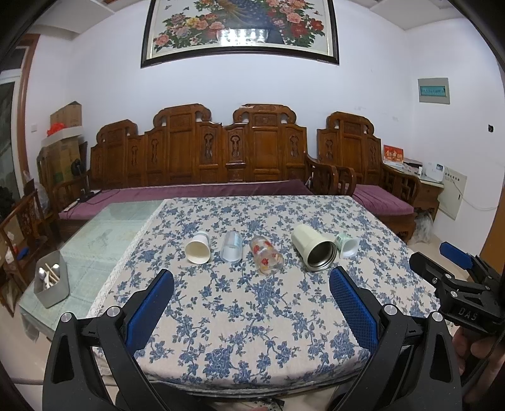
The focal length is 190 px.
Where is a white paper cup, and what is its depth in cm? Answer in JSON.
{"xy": [198, 248], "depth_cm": 50.2}
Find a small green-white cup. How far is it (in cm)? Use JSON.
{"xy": [347, 245], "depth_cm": 51.3}
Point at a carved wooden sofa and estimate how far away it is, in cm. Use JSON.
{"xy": [201, 158], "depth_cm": 151.6}
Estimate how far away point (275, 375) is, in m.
0.241
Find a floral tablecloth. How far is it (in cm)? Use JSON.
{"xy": [252, 316], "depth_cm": 35.8}
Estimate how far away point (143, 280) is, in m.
0.430
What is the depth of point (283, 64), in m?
1.284
